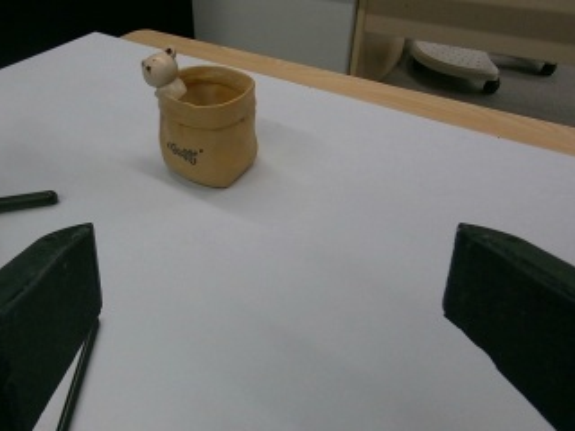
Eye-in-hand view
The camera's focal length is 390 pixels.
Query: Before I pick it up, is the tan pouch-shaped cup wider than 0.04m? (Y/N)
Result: Y
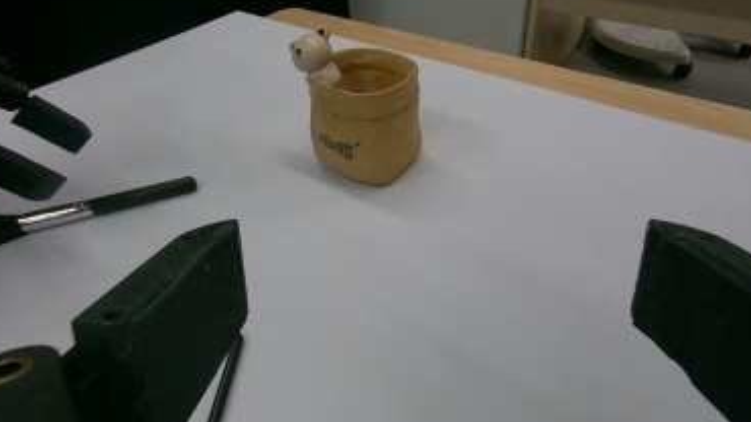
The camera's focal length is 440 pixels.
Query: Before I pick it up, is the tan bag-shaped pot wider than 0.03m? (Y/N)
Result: Y
